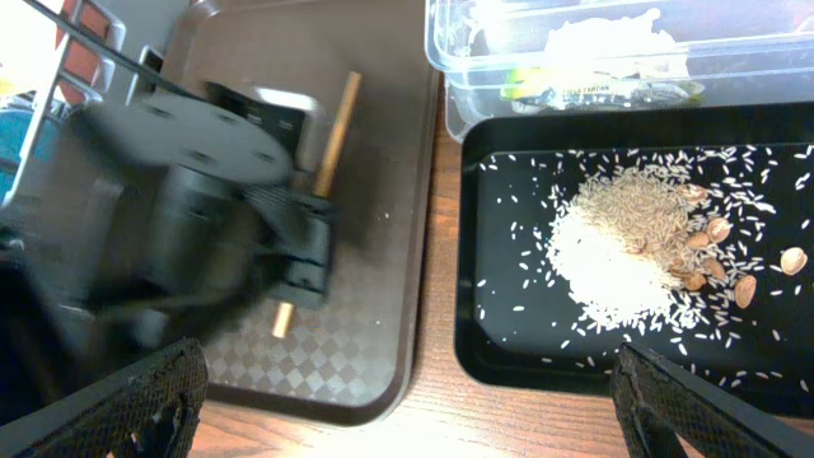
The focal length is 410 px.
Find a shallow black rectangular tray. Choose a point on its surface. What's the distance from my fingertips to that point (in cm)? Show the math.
Where the fingertips would meet: at (402, 378), depth ≈ 9.5 cm
Shallow black rectangular tray: at (504, 341), depth ≈ 29.8 cm
Forward = object depth - fingertip depth = 29.8 - 9.5 = 20.3 cm
Right of the fingertips ≈ 7.3 cm
Down from the fingertips ≈ 4.8 cm
Distance = sqrt(forward^2 + right^2 + down^2) = sqrt(20.3^2 + 7.3^2 + 4.8^2) = 22.1 cm
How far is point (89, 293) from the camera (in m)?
0.125
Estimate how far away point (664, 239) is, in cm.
28.7
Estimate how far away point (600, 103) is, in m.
0.287
